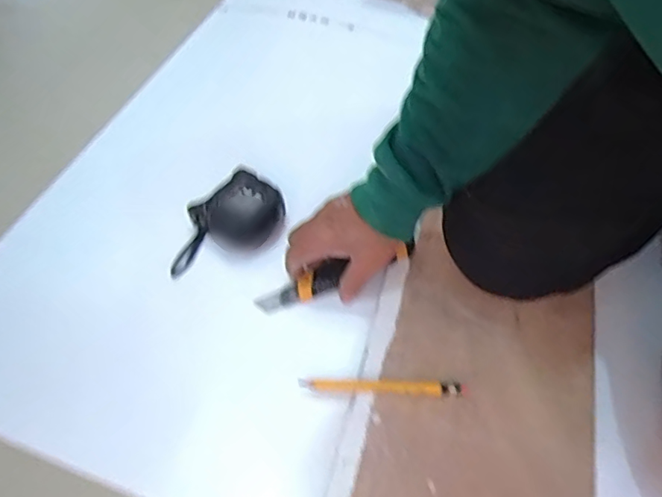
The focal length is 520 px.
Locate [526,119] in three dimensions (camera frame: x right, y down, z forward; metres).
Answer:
(0.152, -0.100, 0.402)

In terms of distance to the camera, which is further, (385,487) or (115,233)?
(115,233)

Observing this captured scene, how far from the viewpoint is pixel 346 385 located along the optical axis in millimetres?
460

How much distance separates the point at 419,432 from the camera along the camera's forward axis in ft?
1.440

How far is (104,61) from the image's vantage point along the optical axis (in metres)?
1.269

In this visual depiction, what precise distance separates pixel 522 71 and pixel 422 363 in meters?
0.260

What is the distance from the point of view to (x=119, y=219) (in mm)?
674

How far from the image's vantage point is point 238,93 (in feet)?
2.537

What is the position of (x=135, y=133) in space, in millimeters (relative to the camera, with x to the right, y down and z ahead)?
(-262, -153, 695)

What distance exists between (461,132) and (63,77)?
1.161 m

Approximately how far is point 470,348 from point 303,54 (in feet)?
1.745

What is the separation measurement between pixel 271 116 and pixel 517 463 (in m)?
0.576

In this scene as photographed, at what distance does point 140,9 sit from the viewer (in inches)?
46.37

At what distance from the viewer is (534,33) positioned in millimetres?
354

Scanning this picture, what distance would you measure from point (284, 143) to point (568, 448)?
56.4 centimetres

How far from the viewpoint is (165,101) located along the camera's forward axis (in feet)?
2.402

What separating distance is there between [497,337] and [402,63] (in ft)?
1.716

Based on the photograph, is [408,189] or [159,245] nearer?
[408,189]

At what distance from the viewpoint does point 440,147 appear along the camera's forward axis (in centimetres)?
42.0

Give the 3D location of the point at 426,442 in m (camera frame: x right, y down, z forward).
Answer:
(0.080, 0.163, 0.435)

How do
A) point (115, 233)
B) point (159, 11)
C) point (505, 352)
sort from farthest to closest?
point (159, 11), point (115, 233), point (505, 352)

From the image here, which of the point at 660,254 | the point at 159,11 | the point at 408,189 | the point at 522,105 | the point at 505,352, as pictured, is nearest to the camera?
the point at 522,105

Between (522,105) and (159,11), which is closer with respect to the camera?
(522,105)
